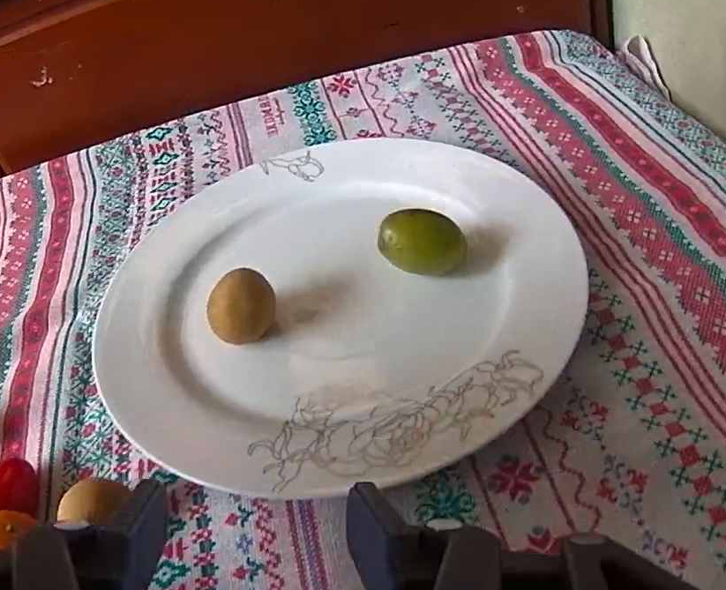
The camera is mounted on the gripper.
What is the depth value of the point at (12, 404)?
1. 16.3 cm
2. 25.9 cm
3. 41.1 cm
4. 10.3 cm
2
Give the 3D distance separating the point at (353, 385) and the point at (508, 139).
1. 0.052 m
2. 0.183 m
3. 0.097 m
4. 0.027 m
2
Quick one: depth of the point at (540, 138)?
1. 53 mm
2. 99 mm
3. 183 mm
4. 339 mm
4
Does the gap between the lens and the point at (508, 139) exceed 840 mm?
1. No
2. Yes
1
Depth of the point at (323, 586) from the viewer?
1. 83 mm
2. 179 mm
2
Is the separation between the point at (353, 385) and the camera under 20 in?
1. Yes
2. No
1
